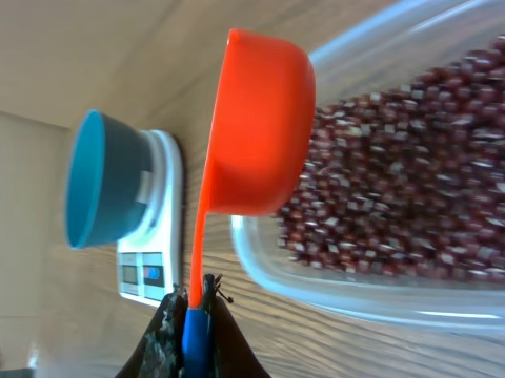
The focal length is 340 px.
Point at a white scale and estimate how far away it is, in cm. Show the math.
Pixel: (148, 248)
Opposite edges: (146, 303), (153, 130)
Size in pixels = √((153 - 146)² + (303 - 130)²) = 173 px
Actual size ≈ 21.2 cm
Depth = focal length · actual size / size in pixels = 340 · 21.2 / 173 = 41.7 cm
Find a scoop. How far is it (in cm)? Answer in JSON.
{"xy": [263, 110], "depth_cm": 8.5}
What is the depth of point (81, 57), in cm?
68.8
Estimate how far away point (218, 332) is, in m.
0.070
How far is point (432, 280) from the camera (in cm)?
14.2
